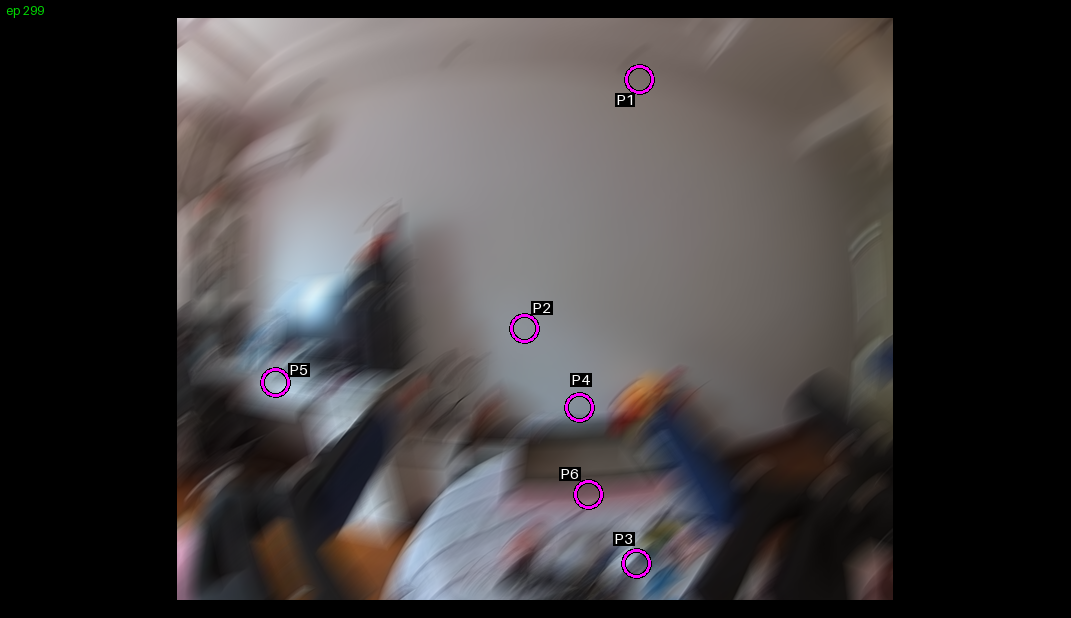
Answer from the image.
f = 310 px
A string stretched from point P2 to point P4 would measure 0.53 m.
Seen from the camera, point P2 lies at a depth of 1.62 m.
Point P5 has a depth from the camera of 1.05 m.
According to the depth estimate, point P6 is 0.46 m from the camera.
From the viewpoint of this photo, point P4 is 1.63 m away.
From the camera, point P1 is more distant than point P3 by 1.37 m.
